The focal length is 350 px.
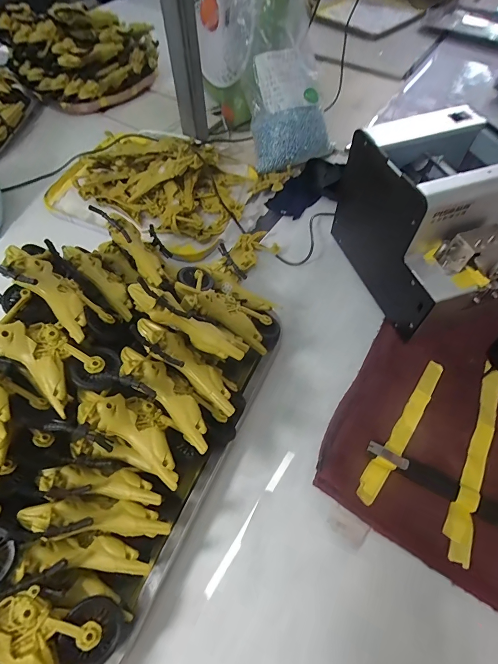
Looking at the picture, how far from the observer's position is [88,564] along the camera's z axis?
24.6 centimetres

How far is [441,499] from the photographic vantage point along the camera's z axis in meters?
0.297

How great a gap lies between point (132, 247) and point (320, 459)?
0.268 m

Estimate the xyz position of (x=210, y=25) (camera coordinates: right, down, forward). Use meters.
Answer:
(-0.058, -0.462, 0.525)

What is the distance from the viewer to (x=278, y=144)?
0.510 m

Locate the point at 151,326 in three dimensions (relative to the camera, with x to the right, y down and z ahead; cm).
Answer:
(-8.1, -0.4, 28.8)

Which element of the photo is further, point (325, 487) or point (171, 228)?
point (171, 228)

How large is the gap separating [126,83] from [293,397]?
62.9cm

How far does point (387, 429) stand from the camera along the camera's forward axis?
33.0cm

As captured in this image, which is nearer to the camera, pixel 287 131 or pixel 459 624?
pixel 459 624

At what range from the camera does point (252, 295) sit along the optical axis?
14.77 inches

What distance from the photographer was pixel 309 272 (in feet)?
1.436

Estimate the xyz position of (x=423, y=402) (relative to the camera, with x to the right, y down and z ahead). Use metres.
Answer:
(0.172, 0.069, 0.343)

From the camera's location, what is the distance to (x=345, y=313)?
16.06 inches

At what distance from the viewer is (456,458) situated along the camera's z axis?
12.25 inches

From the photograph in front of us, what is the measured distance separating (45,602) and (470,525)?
0.319 meters

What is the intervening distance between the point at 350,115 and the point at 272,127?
22.0cm

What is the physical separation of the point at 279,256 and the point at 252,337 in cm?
16.1

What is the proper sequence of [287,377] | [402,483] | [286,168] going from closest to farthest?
1. [402,483]
2. [287,377]
3. [286,168]

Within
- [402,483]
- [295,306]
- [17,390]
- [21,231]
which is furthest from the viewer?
[21,231]

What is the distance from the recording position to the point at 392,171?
0.319 metres

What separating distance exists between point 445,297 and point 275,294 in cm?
18.3
